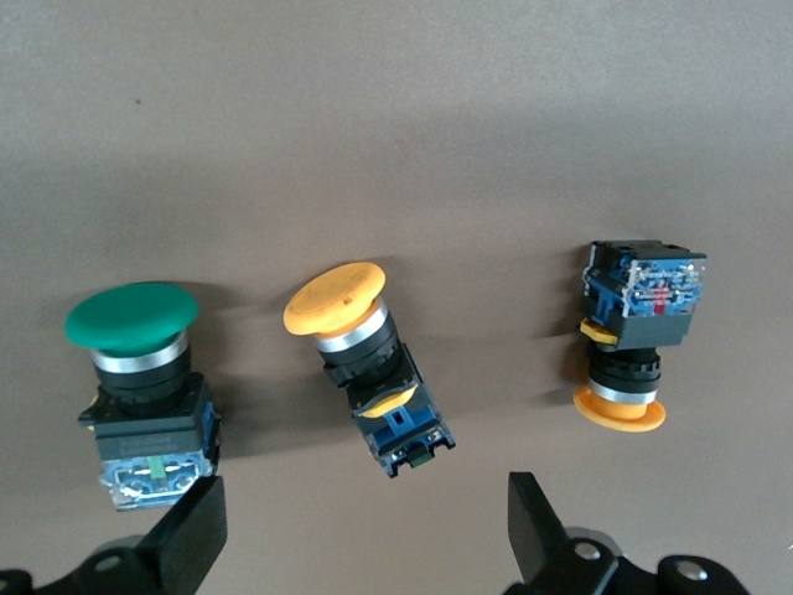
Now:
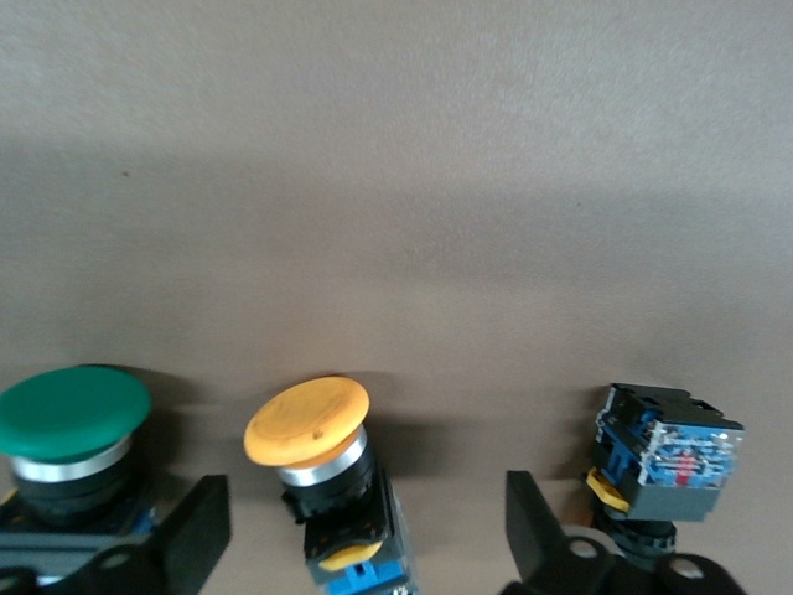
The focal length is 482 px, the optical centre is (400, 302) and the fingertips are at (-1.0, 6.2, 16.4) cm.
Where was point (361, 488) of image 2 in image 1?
[389, 349]
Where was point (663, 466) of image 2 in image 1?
[642, 299]
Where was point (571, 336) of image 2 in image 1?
[551, 203]
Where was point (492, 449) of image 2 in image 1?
[496, 314]
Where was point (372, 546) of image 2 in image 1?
[406, 392]
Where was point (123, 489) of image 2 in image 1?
[188, 381]
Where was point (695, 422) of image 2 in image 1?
[665, 256]
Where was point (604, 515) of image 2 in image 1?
[597, 352]
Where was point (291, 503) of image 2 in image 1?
[333, 370]
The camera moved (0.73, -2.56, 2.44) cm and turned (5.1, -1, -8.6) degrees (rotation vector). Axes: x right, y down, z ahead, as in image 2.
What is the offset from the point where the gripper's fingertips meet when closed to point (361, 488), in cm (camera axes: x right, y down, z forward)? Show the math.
Same point in image 1: (389, 349)
Lens distortion: small
Corrected for the turn = (389, 349) rotated by (-5.1, 1, 8.6) degrees = (387, 391)
Disparity in y = 391 - 488 = -97 px
Pixels from centre = 391 - 302 = 89 px
Depth = (focal length × move down - pixels from centre × move ahead) / disparity = (482 × (-2.56) - 89 × 2.44) / (-97) = (-1233.92 - 217.16) / (-97) = -1451.08 / (-97) = 15.0 cm
Right of the camera = (x - centre x) × depth / focal length = (361 - 400) × 15.0 / 482 = -1.2 cm
Down from the camera = (y - centre y) × depth / focal length = (488 - 302) × 15.0 / 482 = 5.8 cm
From the fingertips = (right, down, depth) - fingertips = (-1.2, 5.8, 15.0) - (-1.0, 6.2, 16.4) = (-0.2, -0.4, -1.4) cm
Would closing now pinch that exact spot? yes
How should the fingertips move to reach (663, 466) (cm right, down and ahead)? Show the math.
Same point in image 1: (642, 299)
Lens distortion: small
Corrected for the turn = (642, 299) rotated by (-5.1, 1, 8.6) degrees = (649, 380)
Disparity in y = 380 - 466 = -86 px
Pixels from centre = 380 - 302 = 78 px
Depth = (focal length × move down - pixels from centre × move ahead) / disparity = (482 × (-2.56) - 78 × 2.44) / (-86) = (-1233.92 - 190.32) / (-86) = -1424.24 / (-86) = 16.6 cm
Right of the camera = (x - centre x) × depth / focal length = (663 - 400) × 16.6 / 482 = 9.1 cm
Down from the camera = (y - centre y) × depth / focal length = (466 - 302) × 16.6 / 482 = 5.6 cm
From the fingertips = (right, down, depth) - fingertips = (9.1, 5.6, 16.6) - (-1.0, 6.2, 16.4) = (10.1, -0.6, 0.2) cm
Would closing now pinch that exact spot? no
